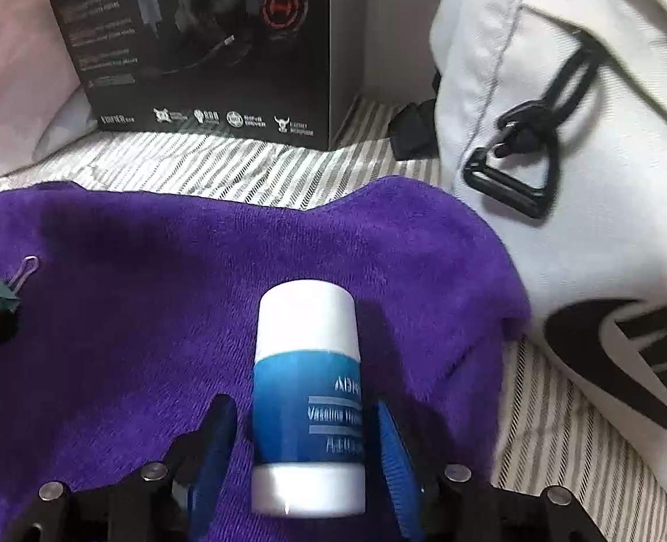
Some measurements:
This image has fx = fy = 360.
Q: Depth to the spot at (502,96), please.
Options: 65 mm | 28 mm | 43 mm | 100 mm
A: 100 mm
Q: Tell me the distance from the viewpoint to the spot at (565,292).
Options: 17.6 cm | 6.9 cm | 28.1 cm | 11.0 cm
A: 11.0 cm
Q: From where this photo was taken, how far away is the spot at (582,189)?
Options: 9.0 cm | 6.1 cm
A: 9.0 cm
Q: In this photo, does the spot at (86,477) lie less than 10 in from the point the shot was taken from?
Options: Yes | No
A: Yes
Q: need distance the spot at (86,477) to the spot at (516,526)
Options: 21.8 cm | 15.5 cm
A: 15.5 cm
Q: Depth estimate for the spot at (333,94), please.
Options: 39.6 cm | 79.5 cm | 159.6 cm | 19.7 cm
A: 19.7 cm
